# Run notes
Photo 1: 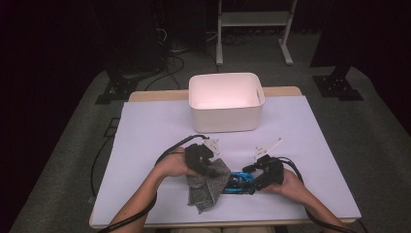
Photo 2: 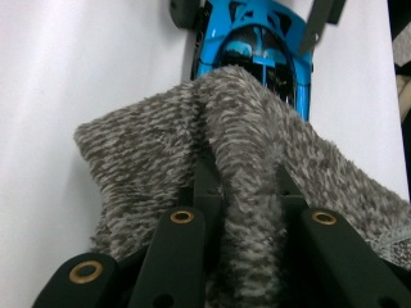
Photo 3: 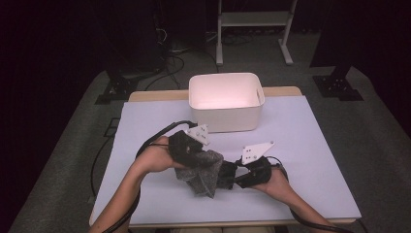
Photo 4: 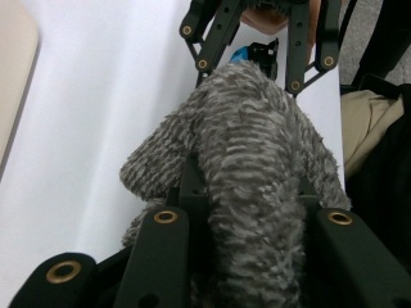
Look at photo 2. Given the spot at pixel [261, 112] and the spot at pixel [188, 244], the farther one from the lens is the spot at pixel [261, 112].
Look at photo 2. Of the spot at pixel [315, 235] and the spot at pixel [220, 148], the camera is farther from the spot at pixel [220, 148].
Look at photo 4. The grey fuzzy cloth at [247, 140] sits 76 mm from the camera.
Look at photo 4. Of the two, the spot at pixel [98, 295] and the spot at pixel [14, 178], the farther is the spot at pixel [14, 178].
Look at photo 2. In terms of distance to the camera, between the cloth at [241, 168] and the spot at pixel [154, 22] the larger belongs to the spot at pixel [154, 22].
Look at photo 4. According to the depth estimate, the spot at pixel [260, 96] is 84 mm from the camera.
